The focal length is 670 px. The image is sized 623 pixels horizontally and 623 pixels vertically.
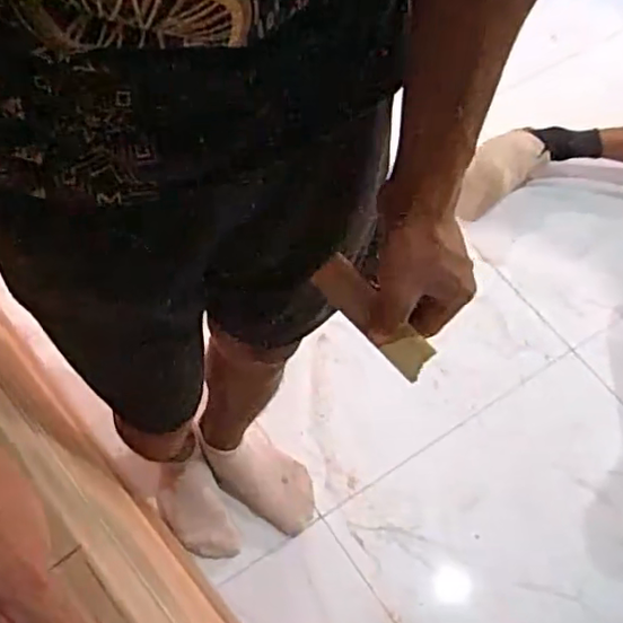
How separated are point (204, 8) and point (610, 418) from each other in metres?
1.154

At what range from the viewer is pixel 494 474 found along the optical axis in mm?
1197

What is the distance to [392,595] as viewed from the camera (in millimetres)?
1044

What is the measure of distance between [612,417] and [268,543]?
2.173ft

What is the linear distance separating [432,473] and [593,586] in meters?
0.306

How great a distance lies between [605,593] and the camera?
1.085 metres

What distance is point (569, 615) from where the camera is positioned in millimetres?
1072

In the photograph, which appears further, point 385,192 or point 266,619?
point 266,619

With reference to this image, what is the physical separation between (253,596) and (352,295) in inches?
27.59

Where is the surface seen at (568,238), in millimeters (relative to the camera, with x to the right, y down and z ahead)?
(512, -140, 1407)

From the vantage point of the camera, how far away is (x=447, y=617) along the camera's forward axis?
104.4cm

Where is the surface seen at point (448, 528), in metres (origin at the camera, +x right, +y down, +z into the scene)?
(0.228, 0.371, 1.123)

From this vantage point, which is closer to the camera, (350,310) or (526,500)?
(350,310)

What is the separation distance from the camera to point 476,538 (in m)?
1.115

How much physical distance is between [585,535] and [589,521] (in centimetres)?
2.6

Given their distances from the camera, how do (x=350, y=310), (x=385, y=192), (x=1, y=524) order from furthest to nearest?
(x=350, y=310) → (x=385, y=192) → (x=1, y=524)

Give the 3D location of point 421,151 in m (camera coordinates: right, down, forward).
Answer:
(0.072, -0.105, 0.467)

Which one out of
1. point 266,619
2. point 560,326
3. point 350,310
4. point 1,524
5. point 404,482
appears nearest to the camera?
point 1,524

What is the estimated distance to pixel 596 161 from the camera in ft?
4.843

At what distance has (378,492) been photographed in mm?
1143

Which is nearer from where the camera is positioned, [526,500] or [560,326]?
[526,500]

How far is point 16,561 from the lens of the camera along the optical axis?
0.862 feet

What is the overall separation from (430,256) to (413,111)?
0.321ft
